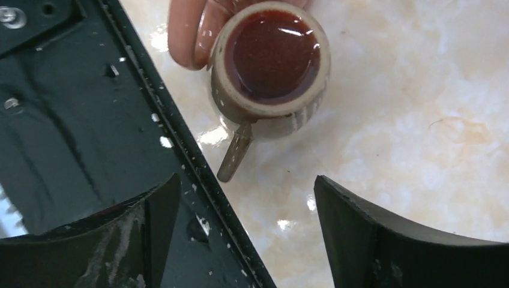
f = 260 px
How far apart are the fingertips and the mug at pixel column 269, row 64, in centimetres?
7.5

